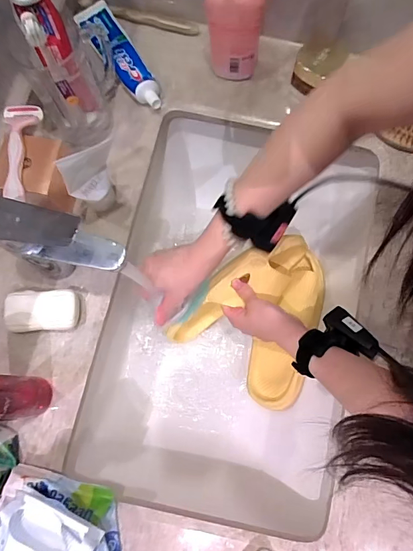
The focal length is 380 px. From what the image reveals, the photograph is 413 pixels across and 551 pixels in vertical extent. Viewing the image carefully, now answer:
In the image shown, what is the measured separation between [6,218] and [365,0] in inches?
19.52

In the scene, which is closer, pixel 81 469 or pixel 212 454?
pixel 81 469

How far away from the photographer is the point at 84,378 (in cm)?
46.2

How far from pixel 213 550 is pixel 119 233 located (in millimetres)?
392

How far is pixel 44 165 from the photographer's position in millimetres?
465

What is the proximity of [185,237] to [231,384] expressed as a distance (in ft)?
0.888

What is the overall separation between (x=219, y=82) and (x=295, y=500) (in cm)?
59.1

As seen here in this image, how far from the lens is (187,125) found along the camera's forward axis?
0.609m

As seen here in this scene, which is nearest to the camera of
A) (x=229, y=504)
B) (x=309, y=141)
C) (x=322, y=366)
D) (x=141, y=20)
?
(x=309, y=141)

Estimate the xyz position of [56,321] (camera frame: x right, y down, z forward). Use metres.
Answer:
(-0.175, 0.056, 0.461)

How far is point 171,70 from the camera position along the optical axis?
22.34 inches

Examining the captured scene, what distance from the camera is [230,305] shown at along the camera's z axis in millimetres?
537

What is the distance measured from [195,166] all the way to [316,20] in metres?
0.263

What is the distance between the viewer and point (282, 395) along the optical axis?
0.544 meters

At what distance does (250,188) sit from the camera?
1.285ft

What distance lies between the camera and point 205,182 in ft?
2.178

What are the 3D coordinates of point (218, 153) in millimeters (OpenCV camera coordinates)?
(22, -196, 631)

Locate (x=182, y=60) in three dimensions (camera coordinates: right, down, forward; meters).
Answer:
(-0.031, -0.306, 0.571)

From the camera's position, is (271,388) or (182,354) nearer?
(271,388)

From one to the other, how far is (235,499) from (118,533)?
15.6 centimetres

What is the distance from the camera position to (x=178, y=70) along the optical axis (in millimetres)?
570

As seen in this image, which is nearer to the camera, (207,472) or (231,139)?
(207,472)

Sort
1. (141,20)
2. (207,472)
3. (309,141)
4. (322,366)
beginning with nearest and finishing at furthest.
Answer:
1. (309,141)
2. (322,366)
3. (207,472)
4. (141,20)
